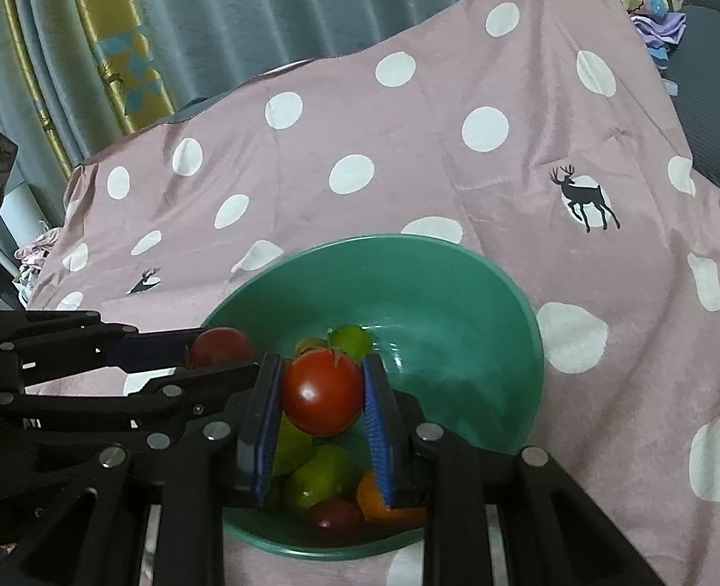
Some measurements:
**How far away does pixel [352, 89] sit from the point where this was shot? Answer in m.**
0.495 m

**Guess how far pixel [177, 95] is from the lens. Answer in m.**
0.835 m

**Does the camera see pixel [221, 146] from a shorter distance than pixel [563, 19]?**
no

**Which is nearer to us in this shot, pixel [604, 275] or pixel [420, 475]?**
pixel [420, 475]

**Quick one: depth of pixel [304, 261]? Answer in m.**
0.252 m

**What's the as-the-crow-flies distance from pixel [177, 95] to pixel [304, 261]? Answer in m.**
0.961 m

